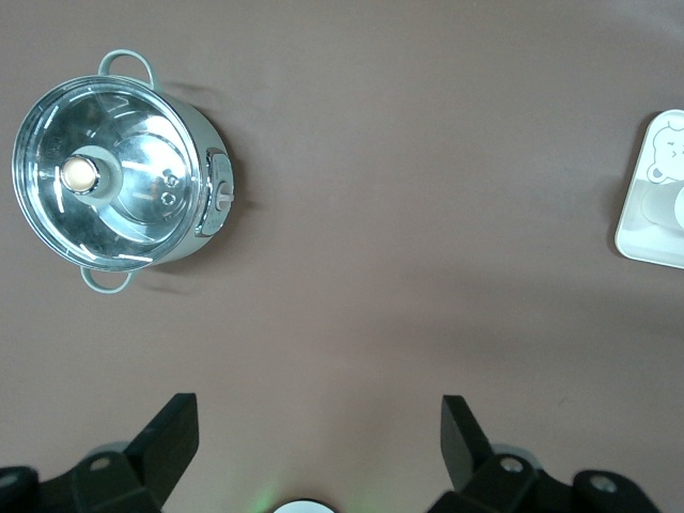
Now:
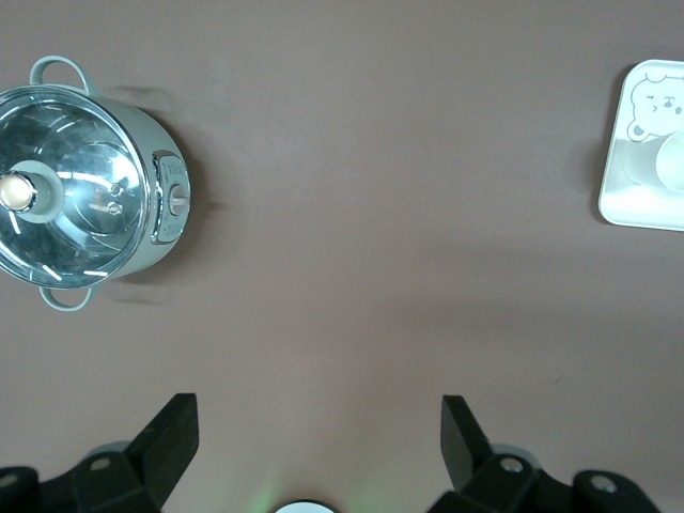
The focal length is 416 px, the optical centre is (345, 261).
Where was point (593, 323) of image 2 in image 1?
[600, 349]
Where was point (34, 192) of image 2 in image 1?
[97, 177]
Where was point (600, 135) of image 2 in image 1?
[621, 174]
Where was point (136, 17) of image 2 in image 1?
[197, 20]
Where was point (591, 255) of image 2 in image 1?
[604, 286]
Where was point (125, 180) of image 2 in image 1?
[168, 171]
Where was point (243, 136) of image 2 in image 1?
[286, 141]
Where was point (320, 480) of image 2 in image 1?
[324, 480]
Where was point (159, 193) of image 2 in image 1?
[209, 189]
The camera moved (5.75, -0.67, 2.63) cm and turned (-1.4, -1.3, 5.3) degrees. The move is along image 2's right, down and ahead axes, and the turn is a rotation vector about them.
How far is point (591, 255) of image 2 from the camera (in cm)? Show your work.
Match in image 1: (604, 286)
Lens distortion: small
With the camera's turn undone = (604, 286) rotated by (1.4, 1.3, -5.3) degrees = (618, 251)
Shift in x = 618 - 591 = 27 px
Pixels from centre = 618 - 345 = 273 px
Depth = (focal length · move right - pixels from centre · move ahead) / shift = (416 · 5.75 - 273 · 2.63) / 27 = (2392 - 717.99) / 27 = 1674.01 / 27 = 62.0 cm
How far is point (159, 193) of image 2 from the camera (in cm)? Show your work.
Match in image 1: (209, 189)
Lens distortion: small
With the camera's turn undone = (209, 189) rotated by (1.4, 1.3, -5.3) degrees = (212, 191)
Shift in x = 212 - 159 = 53 px
Pixels from centre = 212 - 345 = -133 px
Depth = (focal length · move right - pixels from centre · move ahead) / shift = (416 · 5.75 - (-133) · 2.63) / 53 = (2392 - (-349.79)) / 53 = 2741.79 / 53 = 51.7 cm
